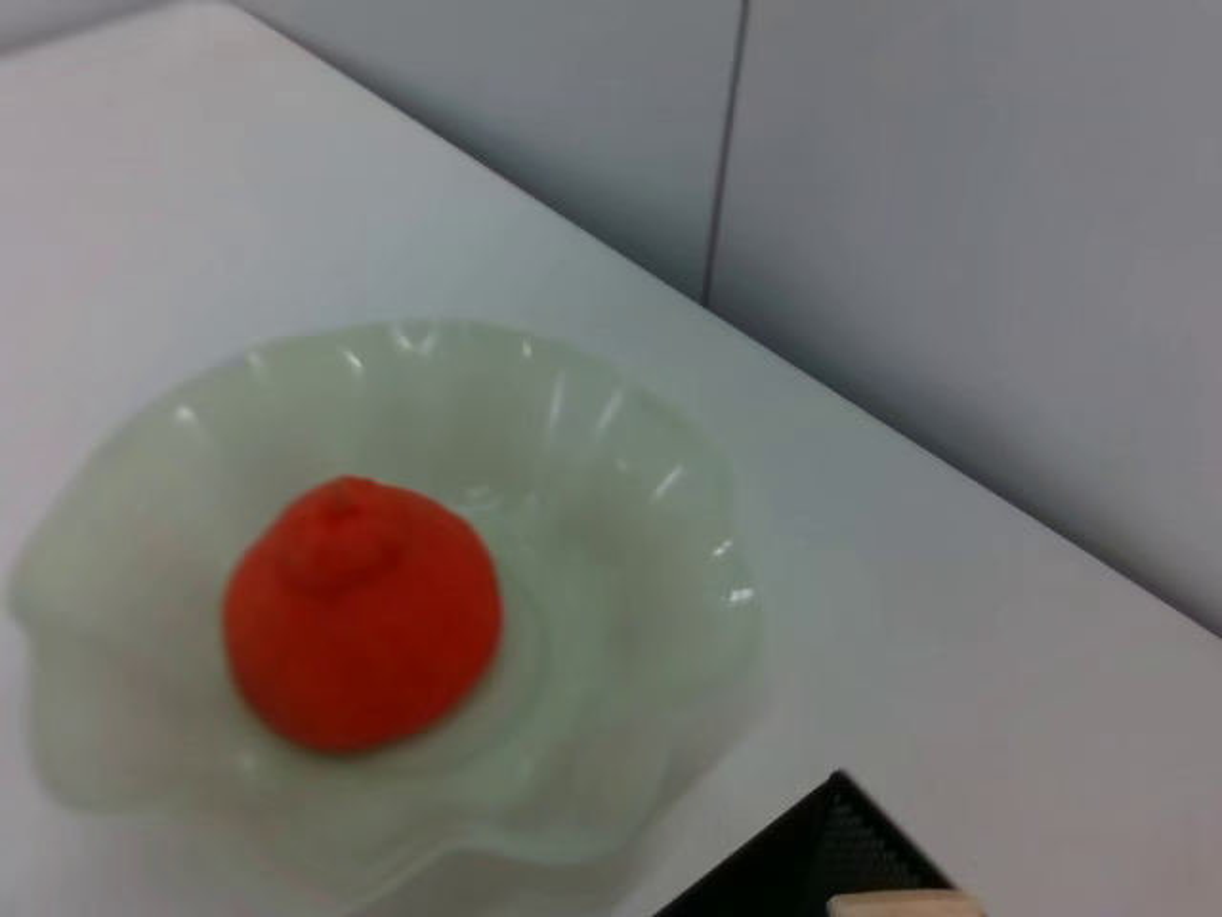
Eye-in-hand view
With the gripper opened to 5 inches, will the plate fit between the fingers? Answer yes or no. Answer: No
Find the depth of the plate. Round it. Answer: 17 inches
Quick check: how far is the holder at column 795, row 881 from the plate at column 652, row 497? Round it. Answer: 8 inches
